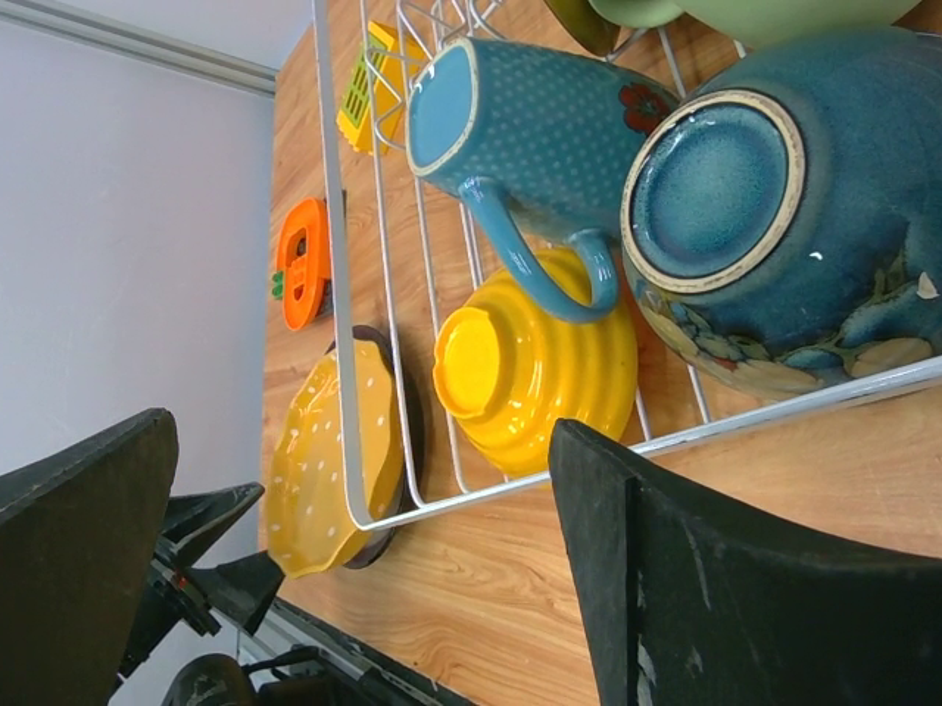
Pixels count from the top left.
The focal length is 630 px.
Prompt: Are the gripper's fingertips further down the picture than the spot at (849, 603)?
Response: no

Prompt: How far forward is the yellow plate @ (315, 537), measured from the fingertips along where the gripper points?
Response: about 5.3 in

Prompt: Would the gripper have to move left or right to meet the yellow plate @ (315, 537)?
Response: left

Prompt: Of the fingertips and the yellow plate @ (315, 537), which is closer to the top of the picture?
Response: the fingertips

